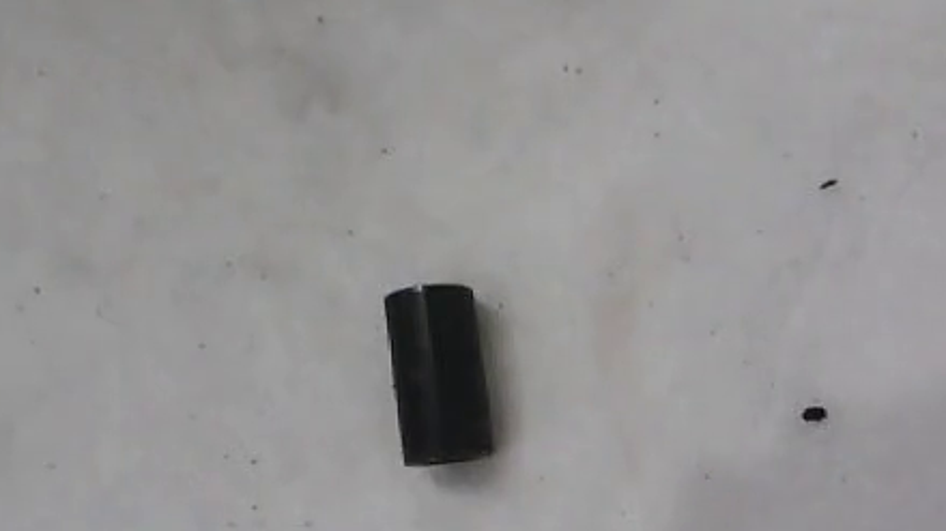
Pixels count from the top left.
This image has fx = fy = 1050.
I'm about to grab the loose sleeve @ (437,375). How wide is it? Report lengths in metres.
Around 0.017 m across.

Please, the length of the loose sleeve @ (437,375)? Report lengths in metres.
My estimate is 0.035 m.

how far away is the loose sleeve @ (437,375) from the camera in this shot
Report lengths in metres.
It's 0.204 m away.

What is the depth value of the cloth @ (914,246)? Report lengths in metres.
It's 0.205 m away.

